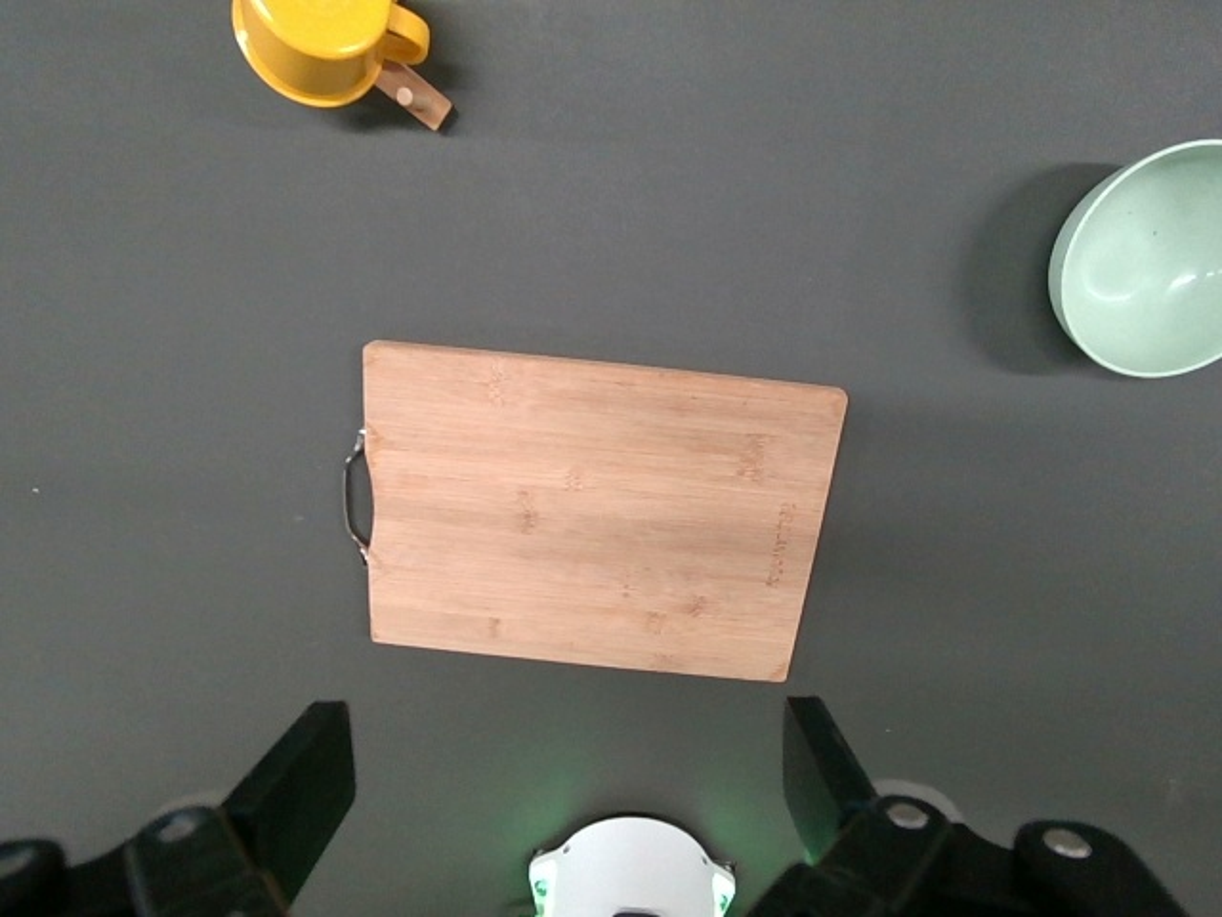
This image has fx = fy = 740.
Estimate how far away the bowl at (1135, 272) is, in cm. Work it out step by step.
Real size ≈ 12.6 cm
Opposite edges: (1135, 165), (1135, 375)
Size in the image = 375 - 165 = 210 px
Distance from the camera = focal length * real size / size in the image = 740 * 12.6 / 210 = 44.4 cm
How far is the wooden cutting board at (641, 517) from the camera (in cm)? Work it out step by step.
Real size ≈ 32.3 cm
Opposite edges: (373, 491), (816, 535)
Size in the image = sqrt((816 - 373)^2 + (535 - 491)^2) = 445 px
Distance from the camera = focal length * real size / size in the image = 740 * 32.3 / 445 = 53.7 cm
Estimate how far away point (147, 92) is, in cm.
45.7
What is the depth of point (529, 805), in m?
0.65
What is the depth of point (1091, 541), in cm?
54.9
